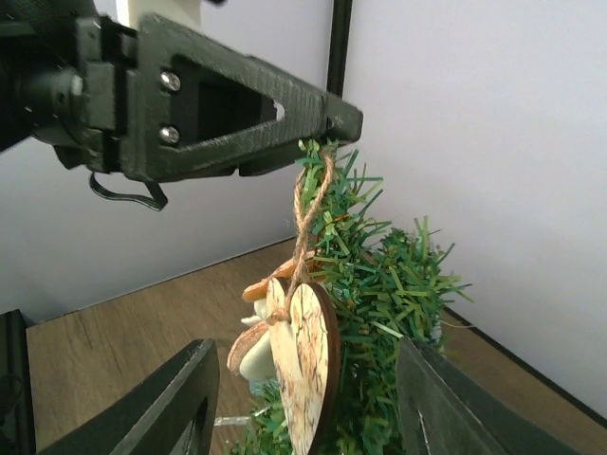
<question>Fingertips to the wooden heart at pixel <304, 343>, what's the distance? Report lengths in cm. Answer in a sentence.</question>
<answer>Distance from the claw tips to the wooden heart at pixel <304, 343> is estimated at 4.5 cm.</answer>
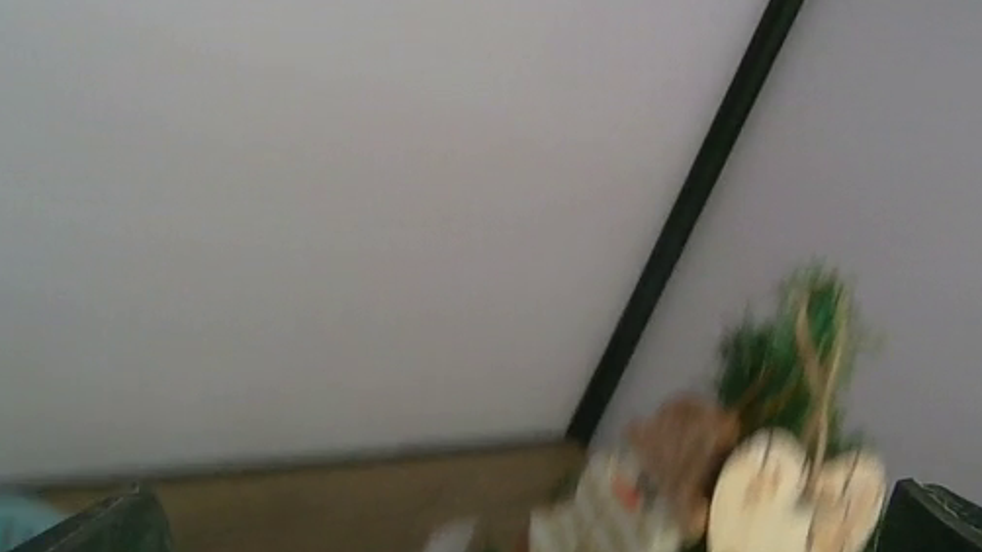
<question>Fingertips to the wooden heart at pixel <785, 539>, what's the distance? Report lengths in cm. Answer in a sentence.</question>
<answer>Distance from the claw tips to the wooden heart at pixel <785, 539> is estimated at 18.3 cm.</answer>
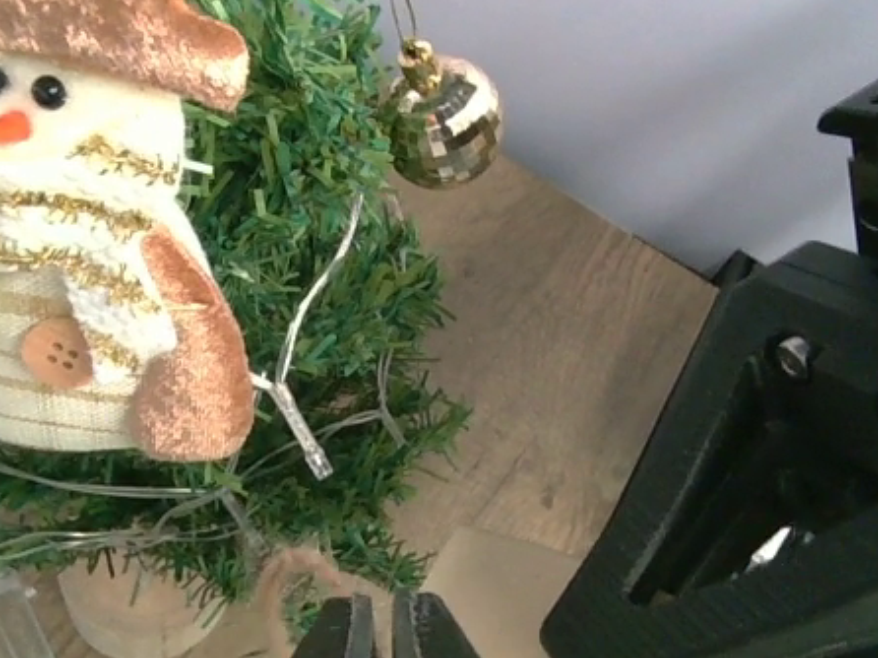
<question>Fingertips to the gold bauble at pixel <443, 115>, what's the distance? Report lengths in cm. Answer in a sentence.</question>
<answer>Distance from the claw tips to the gold bauble at pixel <443, 115> is estimated at 16.6 cm.</answer>
